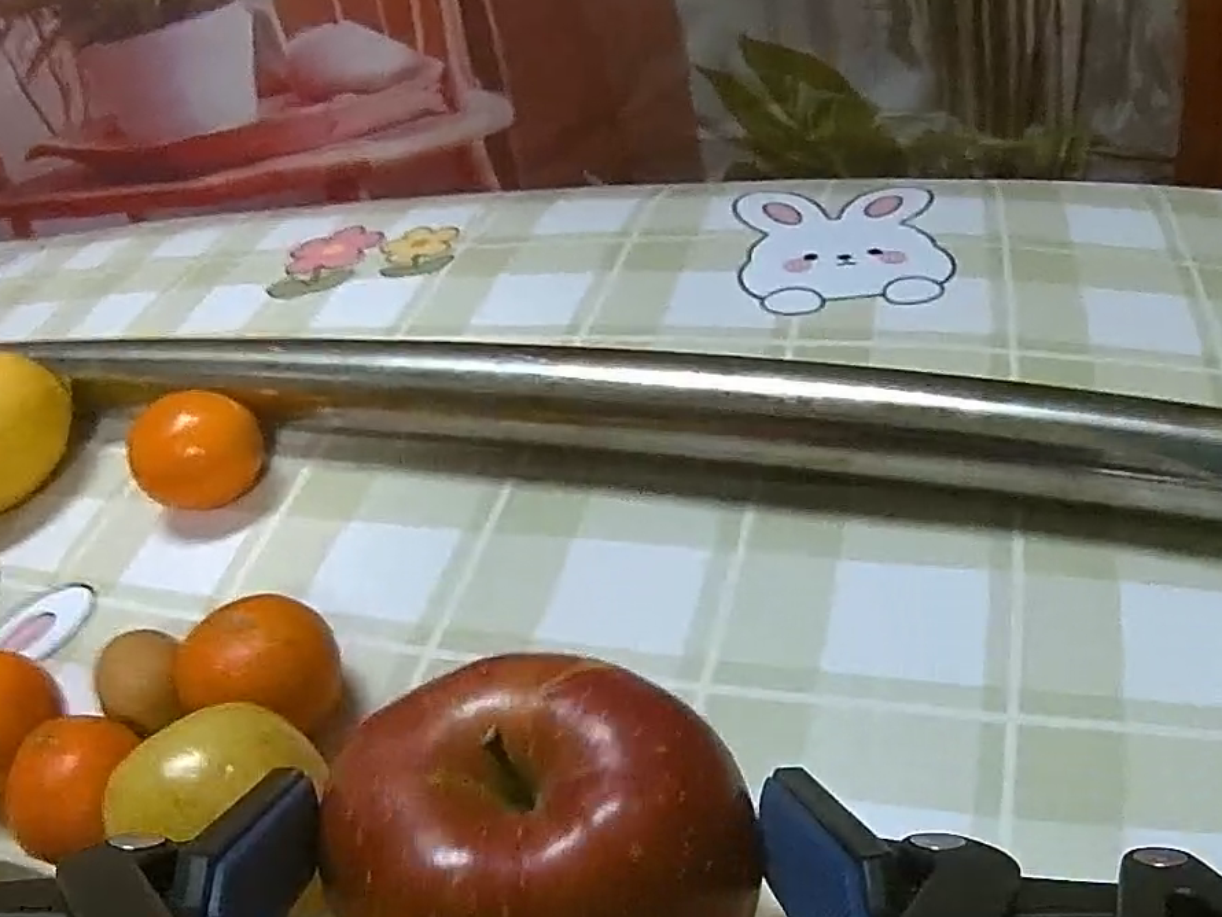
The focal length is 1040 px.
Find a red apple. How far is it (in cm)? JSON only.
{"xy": [540, 831], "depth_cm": 12.0}
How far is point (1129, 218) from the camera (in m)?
0.306
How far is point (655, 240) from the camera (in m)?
0.352
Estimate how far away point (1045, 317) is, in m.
0.277
